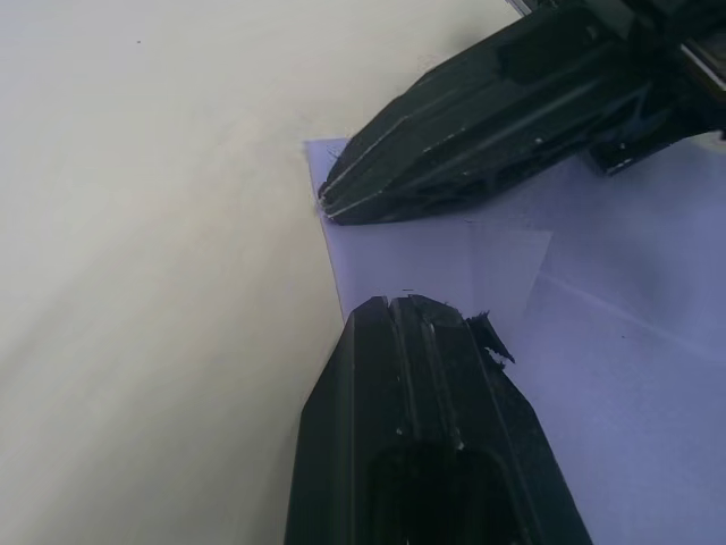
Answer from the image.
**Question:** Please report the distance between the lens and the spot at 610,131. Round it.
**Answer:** approx. 9 cm

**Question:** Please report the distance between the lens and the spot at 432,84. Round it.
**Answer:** approx. 9 cm

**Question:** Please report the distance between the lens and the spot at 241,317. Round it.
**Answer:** approx. 10 cm

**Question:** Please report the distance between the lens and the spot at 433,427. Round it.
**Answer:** approx. 6 cm

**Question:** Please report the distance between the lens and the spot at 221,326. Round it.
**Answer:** approx. 10 cm

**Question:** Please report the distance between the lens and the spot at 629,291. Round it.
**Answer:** approx. 10 cm

